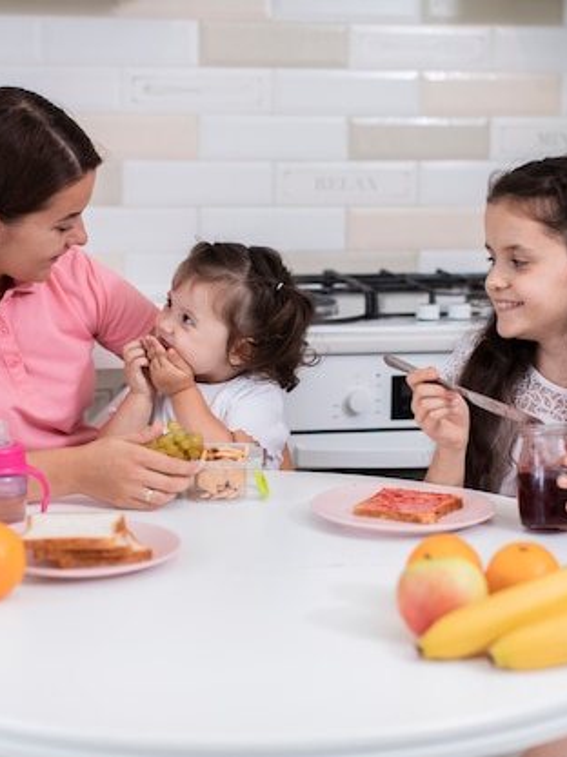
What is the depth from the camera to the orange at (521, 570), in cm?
138.6
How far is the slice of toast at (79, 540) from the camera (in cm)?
149.2
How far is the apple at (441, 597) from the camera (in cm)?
130.0
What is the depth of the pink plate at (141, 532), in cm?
151.5
